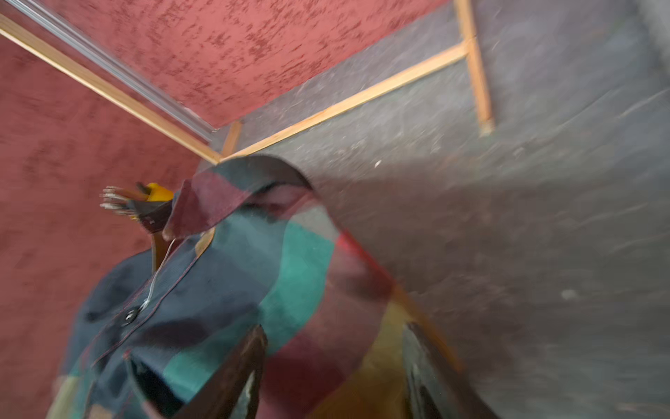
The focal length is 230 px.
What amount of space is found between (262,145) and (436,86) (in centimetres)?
38.5

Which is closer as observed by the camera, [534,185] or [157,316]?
[157,316]

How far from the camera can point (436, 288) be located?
23.9 cm

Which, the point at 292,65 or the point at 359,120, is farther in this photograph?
the point at 292,65

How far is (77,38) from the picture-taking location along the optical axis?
0.61 meters

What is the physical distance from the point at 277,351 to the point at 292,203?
0.271 feet

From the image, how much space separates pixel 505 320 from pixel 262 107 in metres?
0.69

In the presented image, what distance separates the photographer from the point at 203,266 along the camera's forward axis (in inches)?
7.20

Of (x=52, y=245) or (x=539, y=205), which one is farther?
(x=52, y=245)

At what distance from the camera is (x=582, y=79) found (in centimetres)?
24.1

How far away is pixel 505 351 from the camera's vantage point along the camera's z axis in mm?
193

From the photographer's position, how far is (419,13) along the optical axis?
42.2 cm

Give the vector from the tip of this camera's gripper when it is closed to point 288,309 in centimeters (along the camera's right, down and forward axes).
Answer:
(-2.7, 0.9, 4.9)

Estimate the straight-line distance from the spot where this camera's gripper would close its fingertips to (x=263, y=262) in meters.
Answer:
0.08

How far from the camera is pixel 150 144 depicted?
2.431 feet

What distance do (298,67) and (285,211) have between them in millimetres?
524

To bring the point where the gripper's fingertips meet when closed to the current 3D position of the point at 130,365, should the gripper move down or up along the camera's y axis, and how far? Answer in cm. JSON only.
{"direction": "down", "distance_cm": 4.3}

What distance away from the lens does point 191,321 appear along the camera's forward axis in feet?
0.53

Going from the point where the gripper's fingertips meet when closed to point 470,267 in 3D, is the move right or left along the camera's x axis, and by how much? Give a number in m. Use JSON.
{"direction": "right", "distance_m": 0.137}

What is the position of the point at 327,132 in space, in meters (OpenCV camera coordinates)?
(-0.006, -0.131, 0.454)

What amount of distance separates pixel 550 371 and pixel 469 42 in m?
0.34

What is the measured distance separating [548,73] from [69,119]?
980 mm

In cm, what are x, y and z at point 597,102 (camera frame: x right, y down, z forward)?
(25.8, -9.3, 22.7)

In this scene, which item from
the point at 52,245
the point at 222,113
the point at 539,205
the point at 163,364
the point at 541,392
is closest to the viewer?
the point at 163,364

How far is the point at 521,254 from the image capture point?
0.21m

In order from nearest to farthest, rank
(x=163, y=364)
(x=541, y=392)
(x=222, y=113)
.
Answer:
(x=163, y=364) → (x=541, y=392) → (x=222, y=113)

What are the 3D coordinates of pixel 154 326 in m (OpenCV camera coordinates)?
(-0.126, 0.081, 0.168)
